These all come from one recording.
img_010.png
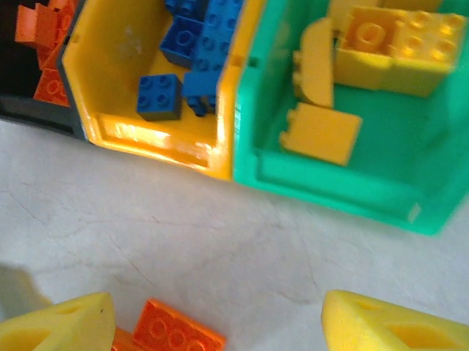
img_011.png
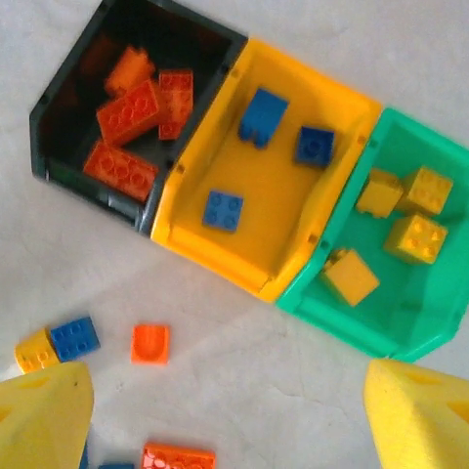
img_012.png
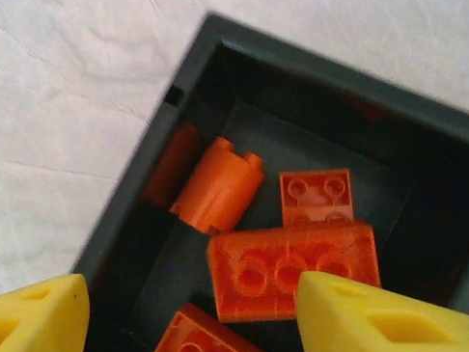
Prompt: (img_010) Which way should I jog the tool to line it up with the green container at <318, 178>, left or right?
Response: right

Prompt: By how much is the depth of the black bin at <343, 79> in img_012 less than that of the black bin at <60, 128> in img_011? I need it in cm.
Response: 20.2 centimetres

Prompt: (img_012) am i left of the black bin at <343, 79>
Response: yep

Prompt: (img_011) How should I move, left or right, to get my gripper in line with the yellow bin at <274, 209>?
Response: right

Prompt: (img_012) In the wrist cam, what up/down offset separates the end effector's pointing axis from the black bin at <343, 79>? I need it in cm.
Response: up 3.8 centimetres

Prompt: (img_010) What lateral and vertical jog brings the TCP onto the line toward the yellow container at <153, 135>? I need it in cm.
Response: left 4.3 centimetres / up 1.3 centimetres

